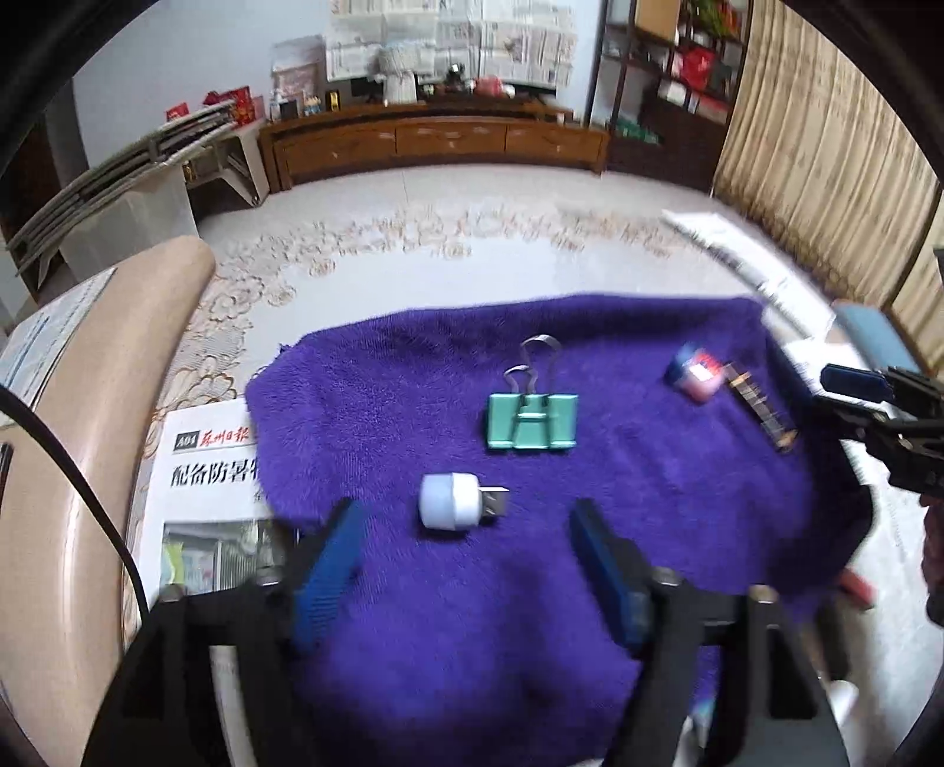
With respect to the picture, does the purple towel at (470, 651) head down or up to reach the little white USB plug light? up
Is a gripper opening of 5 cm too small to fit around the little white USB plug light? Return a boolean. false
